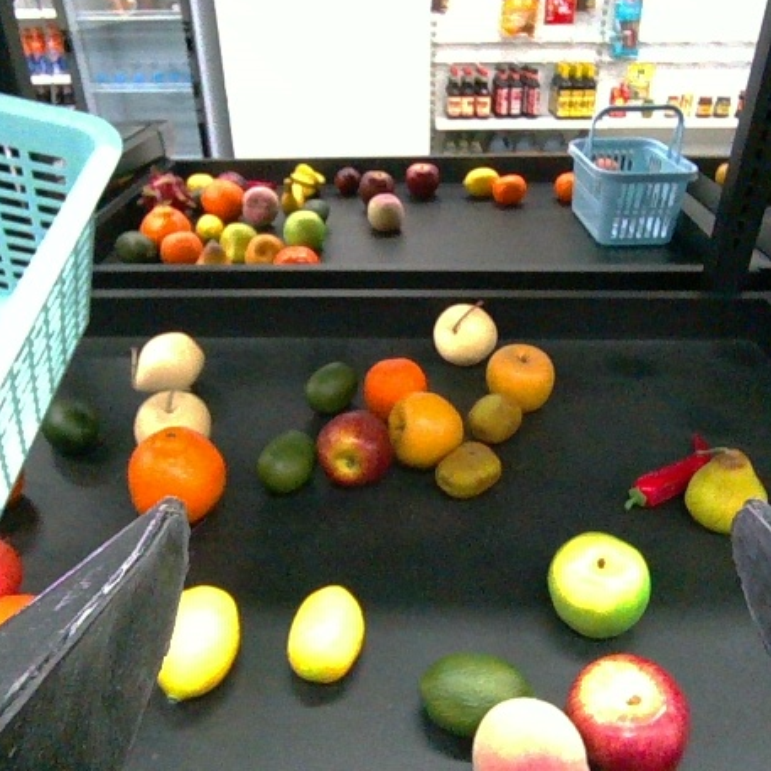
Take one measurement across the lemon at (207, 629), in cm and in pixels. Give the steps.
Actual span ≈ 8.5 cm
Edges: (188, 697), (219, 589)
Span in the image = √((219 - 188)² + (697 - 589)²) = 112 px
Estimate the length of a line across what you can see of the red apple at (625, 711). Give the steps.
Actual span ≈ 8.3 cm
Edges: (566, 711), (689, 711)
Span in the image = 689 - 566 = 123 px
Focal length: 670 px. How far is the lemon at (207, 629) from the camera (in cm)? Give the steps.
Depth = focal length × actual span / span in the image = 670 × 8.5 / 112 = 50.8 cm
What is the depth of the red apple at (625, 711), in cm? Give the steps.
Depth = focal length × actual span / span in the image = 670 × 8.3 / 123 = 45.2 cm
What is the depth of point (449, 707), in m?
0.48
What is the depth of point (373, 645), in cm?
57.9
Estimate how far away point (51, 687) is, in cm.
6.8
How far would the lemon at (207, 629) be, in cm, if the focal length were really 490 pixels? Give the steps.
Depth = focal length × actual span / span in the image = 490 × 8.5 / 112 = 37.2 cm
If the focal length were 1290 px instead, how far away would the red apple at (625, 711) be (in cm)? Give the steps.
Depth = focal length × actual span / span in the image = 1290 × 8.3 / 123 = 87.0 cm
